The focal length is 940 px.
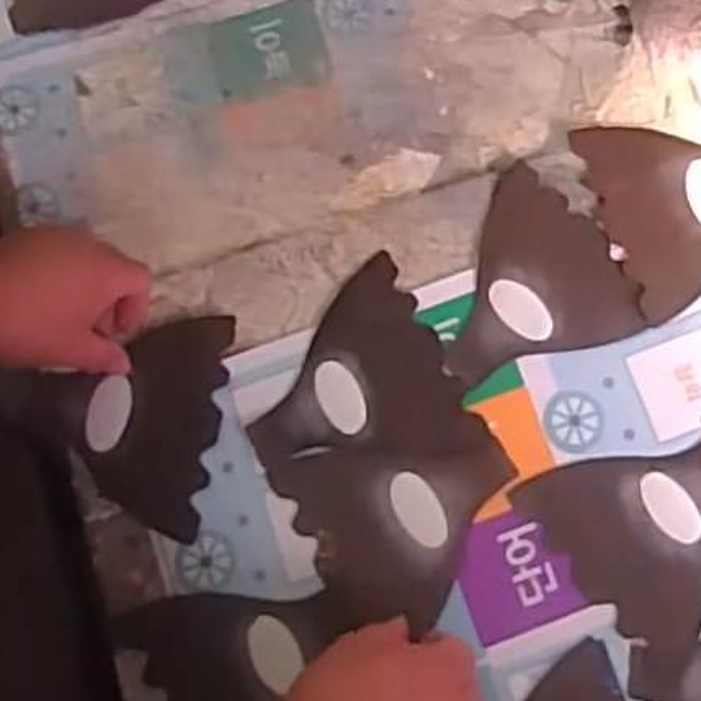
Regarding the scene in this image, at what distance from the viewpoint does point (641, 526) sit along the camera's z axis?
0.615 meters

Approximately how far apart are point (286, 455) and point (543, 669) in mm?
207

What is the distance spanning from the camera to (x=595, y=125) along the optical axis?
0.642 meters

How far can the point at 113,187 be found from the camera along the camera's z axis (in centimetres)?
67.6

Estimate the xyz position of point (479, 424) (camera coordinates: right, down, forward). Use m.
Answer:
(0.086, 0.045, 0.629)

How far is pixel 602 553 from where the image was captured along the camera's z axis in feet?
2.032

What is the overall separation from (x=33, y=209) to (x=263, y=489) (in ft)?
0.845

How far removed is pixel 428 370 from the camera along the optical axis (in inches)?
25.07

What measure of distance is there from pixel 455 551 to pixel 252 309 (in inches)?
8.10

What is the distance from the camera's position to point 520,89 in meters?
0.653

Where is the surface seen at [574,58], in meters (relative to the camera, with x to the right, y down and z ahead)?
(0.162, -0.212, 0.648)

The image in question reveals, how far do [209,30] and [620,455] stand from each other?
41.7 cm

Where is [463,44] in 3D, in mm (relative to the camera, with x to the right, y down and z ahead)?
(82, -224, 659)

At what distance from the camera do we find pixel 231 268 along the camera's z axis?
656 mm

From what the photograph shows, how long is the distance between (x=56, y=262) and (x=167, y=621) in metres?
0.236

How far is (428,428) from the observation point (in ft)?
2.077

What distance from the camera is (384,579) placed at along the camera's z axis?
63.1 centimetres
